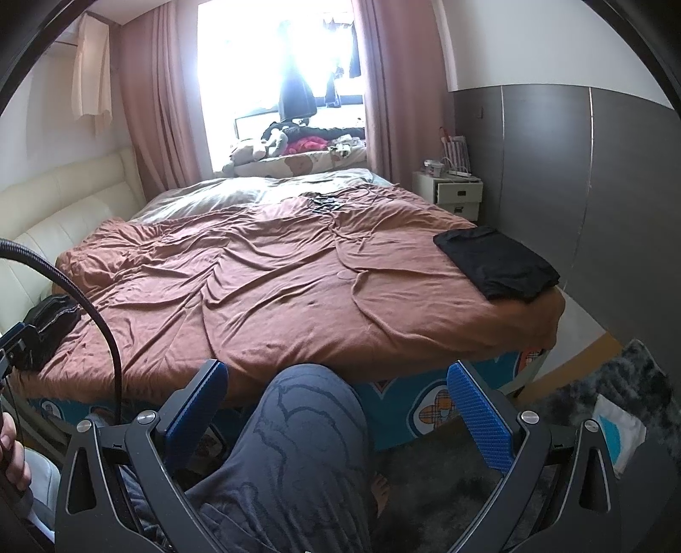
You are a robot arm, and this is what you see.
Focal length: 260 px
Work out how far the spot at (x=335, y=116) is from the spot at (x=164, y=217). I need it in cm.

184.2 centimeters

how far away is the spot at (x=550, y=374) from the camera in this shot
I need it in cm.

71.1 centimeters

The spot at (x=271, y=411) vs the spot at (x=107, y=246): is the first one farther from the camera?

nope

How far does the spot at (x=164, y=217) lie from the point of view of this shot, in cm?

110.3 centimeters

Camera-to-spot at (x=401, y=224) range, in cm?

81.0 centimeters

